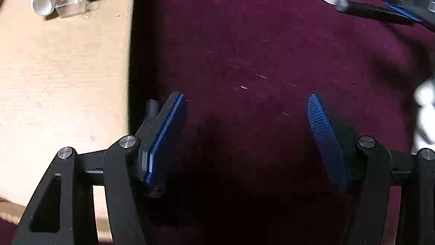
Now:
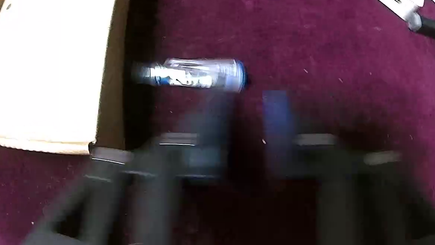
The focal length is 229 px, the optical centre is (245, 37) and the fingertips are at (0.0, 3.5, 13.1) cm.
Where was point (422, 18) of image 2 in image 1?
[349, 2]
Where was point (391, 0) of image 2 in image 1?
out of view
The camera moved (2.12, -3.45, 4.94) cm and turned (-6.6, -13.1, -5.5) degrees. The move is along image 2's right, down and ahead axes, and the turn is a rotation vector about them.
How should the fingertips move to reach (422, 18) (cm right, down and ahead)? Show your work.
In image 1: (349, 2)
Lens distortion: large, but it has little effect on this depth
Without the rotation = (349, 2) rotated by (6.6, 13.1, 5.5) degrees = (430, -18)
Shift in y = -18 − 18 = -36 px
Pixels from centre = -18 − 37 = -55 px
Depth = (focal length × move down − pixels from centre × move ahead) ÷ shift = (229 × (-3.45) − (-55) × 4.94) ÷ (-36) = (-790.05 − (-271.7)) ÷ (-36) = -518.35 ÷ (-36) = 14.4 cm
Right of the camera ≈ 14.3 cm
Down from the camera ≈ -1.6 cm
Offset = (right, down, depth) − fingertips = (14.3, -1.6, 14.4) − (0.0, 3.5, 13.1) = (14.3, -5.1, 1.3) cm
Would the fingertips close on that exact spot? no
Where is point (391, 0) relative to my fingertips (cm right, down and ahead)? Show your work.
In image 1: out of view, so can't triangulate
Depth by eye ≈ 15.6 cm
Right of the camera ≈ 11.8 cm
Down from the camera ≈ -3.0 cm
Offset = (right, down, depth) − fingertips = (11.8, -3.0, 15.6) − (0.0, 3.5, 13.1) = (11.8, -6.5, 2.5) cm
Would the fingertips close on that exact spot? no
